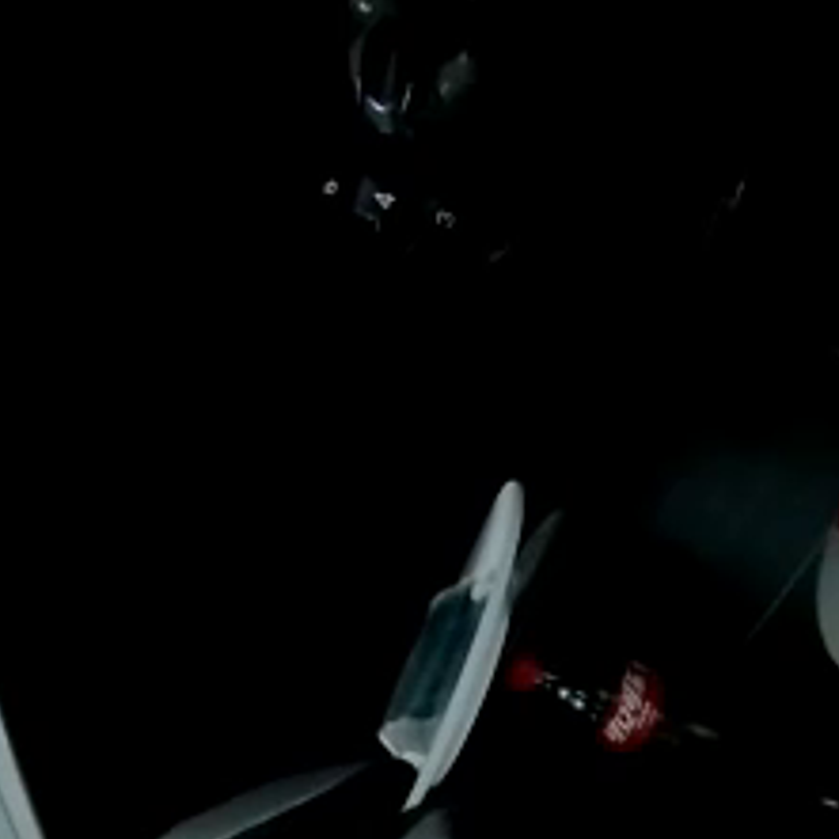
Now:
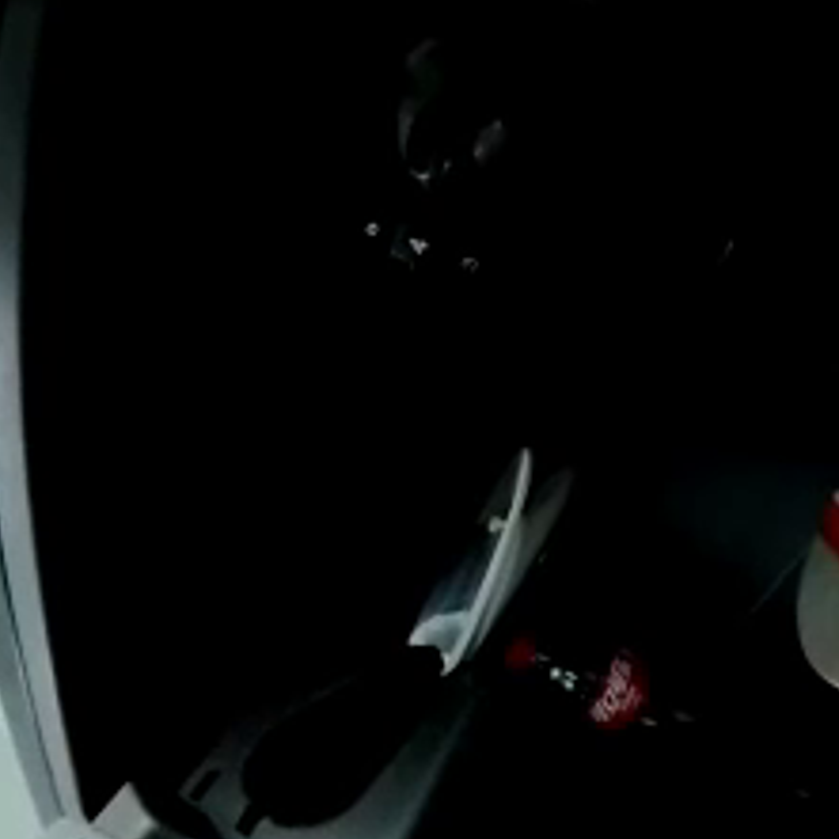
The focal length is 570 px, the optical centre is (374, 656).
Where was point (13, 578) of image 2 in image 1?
out of view
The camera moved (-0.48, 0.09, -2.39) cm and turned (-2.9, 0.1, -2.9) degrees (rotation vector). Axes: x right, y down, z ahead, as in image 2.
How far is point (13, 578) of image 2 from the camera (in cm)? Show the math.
Same point in image 1: out of view, so can't triangulate
Estimated depth ≈ 15.4 cm
